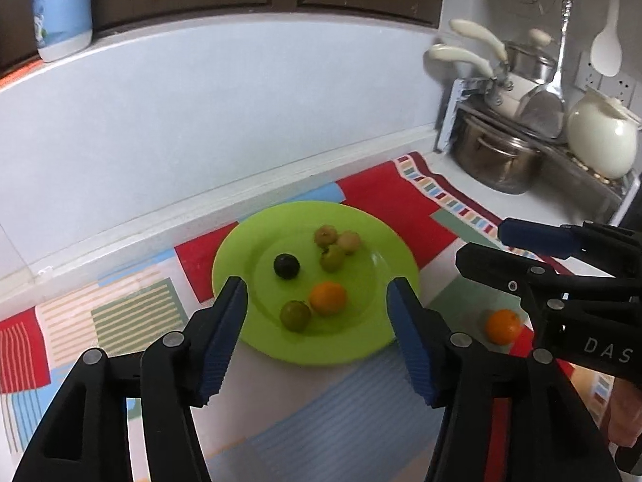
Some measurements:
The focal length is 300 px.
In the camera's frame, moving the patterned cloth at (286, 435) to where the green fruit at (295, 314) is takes 0 cm right, 9 cm up and 7 cm forward.
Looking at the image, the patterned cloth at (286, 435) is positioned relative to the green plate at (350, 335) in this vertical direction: down.
